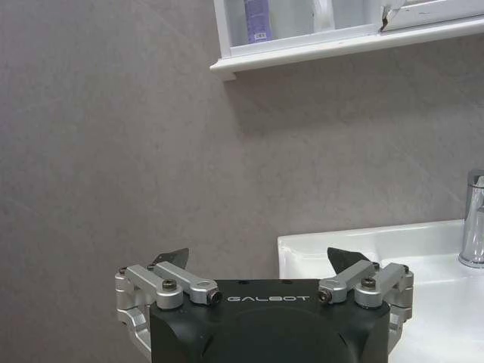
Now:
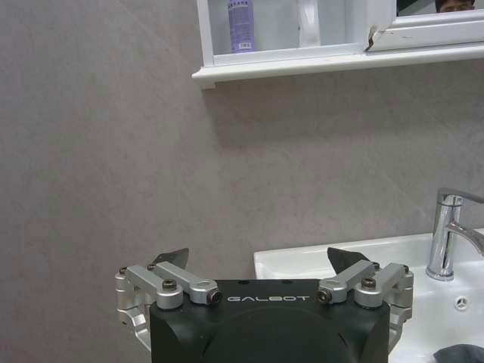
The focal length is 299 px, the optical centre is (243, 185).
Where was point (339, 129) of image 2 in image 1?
[360, 113]
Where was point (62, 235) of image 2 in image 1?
[105, 220]
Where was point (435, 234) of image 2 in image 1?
[466, 220]
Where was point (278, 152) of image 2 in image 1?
[299, 138]
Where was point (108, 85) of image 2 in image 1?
[140, 82]
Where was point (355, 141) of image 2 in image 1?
[377, 124]
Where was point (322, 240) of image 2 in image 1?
[346, 225]
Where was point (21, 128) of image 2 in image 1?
[69, 126]
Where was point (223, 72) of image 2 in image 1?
[239, 62]
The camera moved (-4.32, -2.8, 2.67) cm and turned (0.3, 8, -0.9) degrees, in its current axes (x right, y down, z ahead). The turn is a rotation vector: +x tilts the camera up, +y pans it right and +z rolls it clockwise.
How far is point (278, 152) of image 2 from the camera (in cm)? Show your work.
Same point in image 1: (299, 138)
Lens distortion: small
Corrected for the turn = (299, 138) rotated by (-0.3, -8, 0.9) degrees = (257, 141)
Disparity in x = 257 - 278 = -21 px
Pixels from centre = 257 - 243 = 14 px
Depth = (focal length * move right - pixels from centre * move ahead) / disparity = (299 * (-4.32) - 14 * 2.67) / (-21) = (-1291.68 - 37.38) / (-21) = -1329.06 / (-21) = 63.3 cm
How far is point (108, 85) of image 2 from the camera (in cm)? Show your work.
Same point in image 1: (140, 82)
Lens distortion: small
Corrected for the turn = (140, 82) rotated by (-0.3, -8, 0.9) degrees = (93, 76)
Disparity in x = 93 - 108 = -15 px
Pixels from centre = 93 - 243 = -150 px
Depth = (focal length * move right - pixels from centre * move ahead) / disparity = (299 * (-4.32) - (-150) * 2.67) / (-15) = (-1291.68 - (-400.5)) / (-15) = -891.18 / (-15) = 59.4 cm
